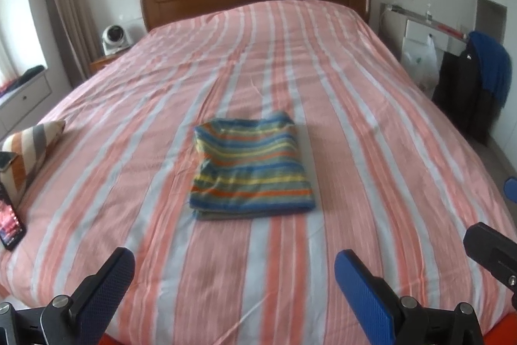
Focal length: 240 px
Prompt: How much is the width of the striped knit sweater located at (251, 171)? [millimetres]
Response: I'd put it at 170 millimetres.

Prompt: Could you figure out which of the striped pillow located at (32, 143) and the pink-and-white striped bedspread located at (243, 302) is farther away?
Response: The striped pillow is further.

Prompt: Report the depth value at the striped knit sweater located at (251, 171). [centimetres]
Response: Roughly 38.5 centimetres.

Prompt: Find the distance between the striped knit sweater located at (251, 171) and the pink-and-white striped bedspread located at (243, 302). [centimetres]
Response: Best guess: 20.4 centimetres.

